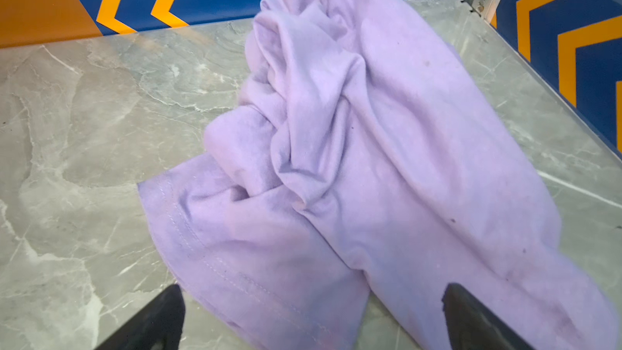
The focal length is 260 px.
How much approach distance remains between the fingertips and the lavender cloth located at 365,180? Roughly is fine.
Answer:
0.09 meters.
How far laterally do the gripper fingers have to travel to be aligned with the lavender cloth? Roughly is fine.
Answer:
Right by 0.04 meters.
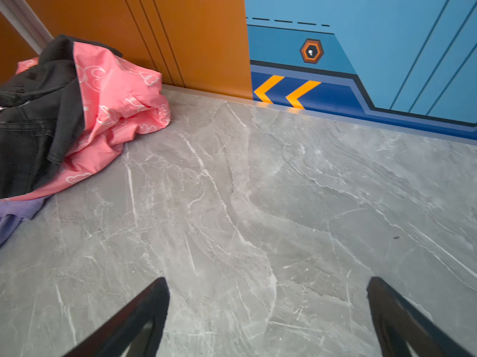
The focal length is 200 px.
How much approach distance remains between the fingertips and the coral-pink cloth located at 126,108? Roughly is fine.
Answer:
0.30 meters.
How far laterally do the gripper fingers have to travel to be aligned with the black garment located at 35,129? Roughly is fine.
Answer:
Left by 0.34 meters.
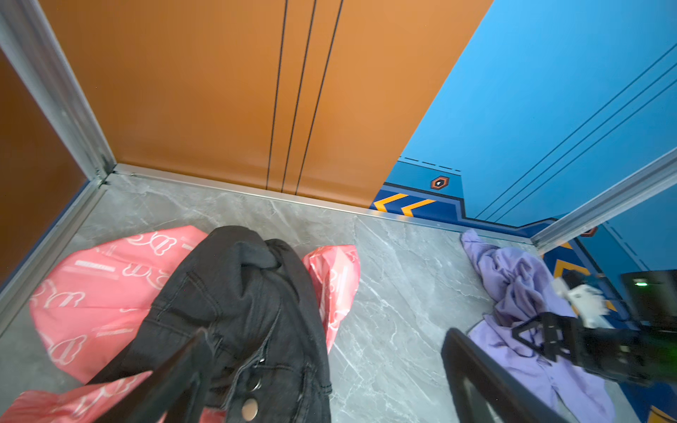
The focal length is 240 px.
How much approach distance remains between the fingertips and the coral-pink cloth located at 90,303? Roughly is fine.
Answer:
0.16 meters.
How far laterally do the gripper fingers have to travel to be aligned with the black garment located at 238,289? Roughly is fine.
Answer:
Left by 0.11 meters.
